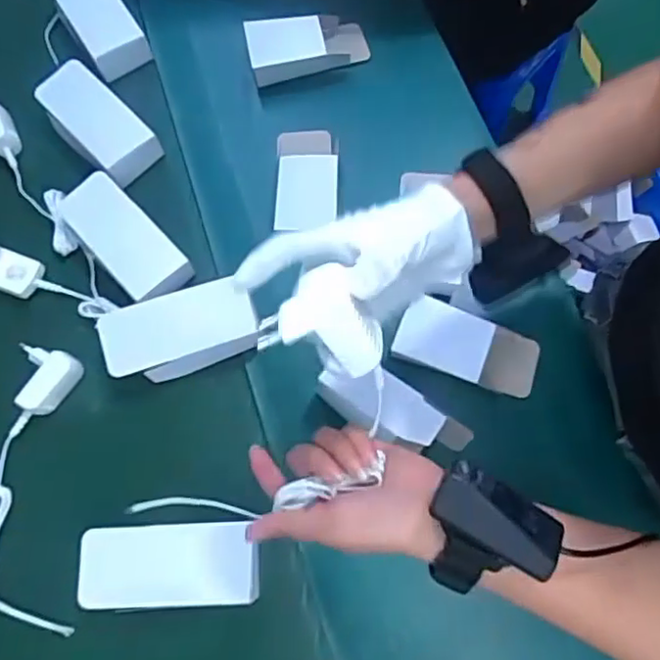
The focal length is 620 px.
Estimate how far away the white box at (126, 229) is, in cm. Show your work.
Endpoints: (74, 189), (172, 291)
Real span ≈ 14.7 cm
Apparent span = √((172 − 74)² + (291 − 189)²) = 141 px
Depth = focal length × real span / apparent span = 620 × 14.7 / 141 = 64.6 cm
